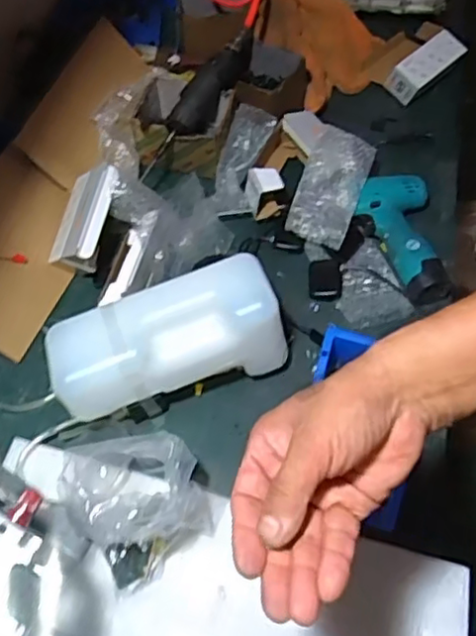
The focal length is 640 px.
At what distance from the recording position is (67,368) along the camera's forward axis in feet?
2.277

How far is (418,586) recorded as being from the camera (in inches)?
27.35

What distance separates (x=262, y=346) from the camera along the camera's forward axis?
74.8 cm

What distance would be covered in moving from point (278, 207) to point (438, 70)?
15.35 inches

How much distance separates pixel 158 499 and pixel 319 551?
10.89 inches

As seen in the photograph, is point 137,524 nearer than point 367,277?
Yes

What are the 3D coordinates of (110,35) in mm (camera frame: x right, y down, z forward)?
(-206, -456, 971)

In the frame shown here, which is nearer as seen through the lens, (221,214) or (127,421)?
(127,421)

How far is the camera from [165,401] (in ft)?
2.559

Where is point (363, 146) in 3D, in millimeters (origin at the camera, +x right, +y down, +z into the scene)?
(180, -248, 904)

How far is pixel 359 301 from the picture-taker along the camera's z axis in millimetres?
866

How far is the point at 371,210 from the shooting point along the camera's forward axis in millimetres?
899

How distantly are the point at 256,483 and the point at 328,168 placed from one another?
1.860 ft

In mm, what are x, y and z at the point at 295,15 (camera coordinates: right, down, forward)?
(102, -527, 1058)

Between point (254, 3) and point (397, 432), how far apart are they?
2.762ft

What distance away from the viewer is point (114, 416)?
779mm

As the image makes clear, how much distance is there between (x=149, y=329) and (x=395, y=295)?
1.135ft

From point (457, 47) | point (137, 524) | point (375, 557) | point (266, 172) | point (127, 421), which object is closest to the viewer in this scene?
point (137, 524)

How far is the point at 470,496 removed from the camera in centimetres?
150.9

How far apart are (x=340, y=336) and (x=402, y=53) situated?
64.8 cm

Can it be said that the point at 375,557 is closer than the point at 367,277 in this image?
Yes

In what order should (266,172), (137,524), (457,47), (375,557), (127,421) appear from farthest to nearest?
(457,47) > (266,172) > (127,421) > (375,557) > (137,524)

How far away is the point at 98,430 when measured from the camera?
0.781 metres
